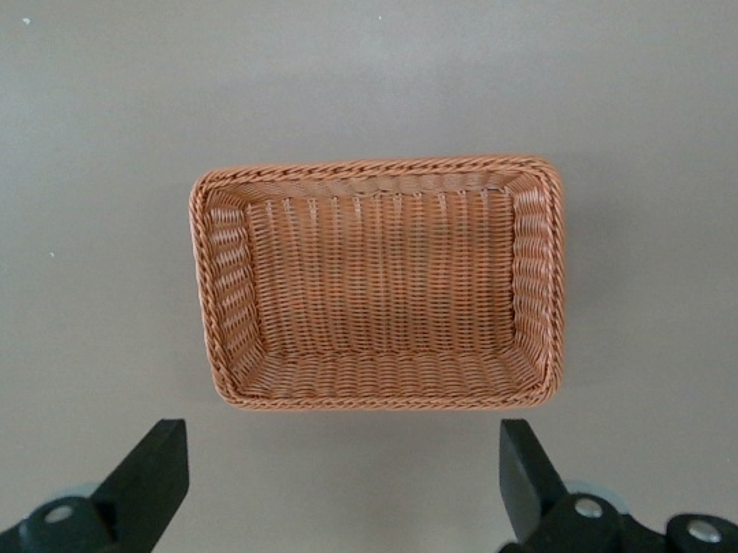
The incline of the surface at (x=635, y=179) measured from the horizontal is 0 degrees.
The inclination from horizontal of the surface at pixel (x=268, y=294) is 1 degree.
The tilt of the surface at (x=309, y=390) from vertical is 22 degrees.
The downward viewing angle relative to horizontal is 74 degrees.
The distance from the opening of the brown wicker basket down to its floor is 5.6 cm.
